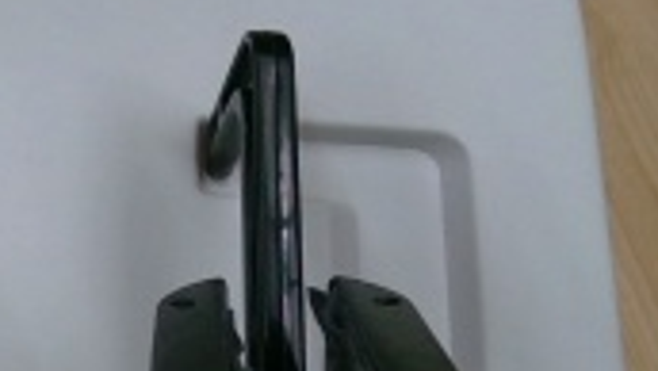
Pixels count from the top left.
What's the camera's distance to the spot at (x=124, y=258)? 0.159 metres or so.
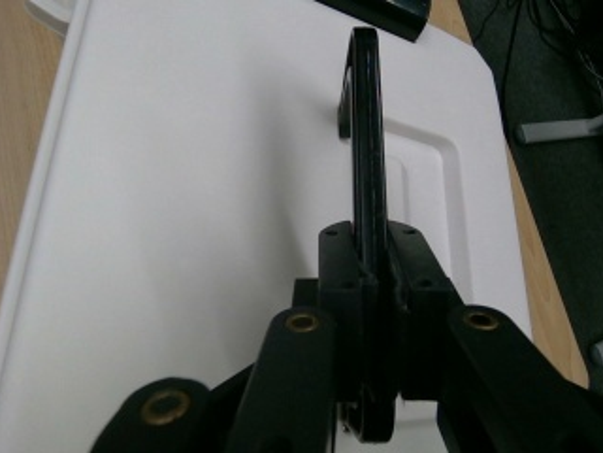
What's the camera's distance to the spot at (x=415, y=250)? 0.094 metres or so.
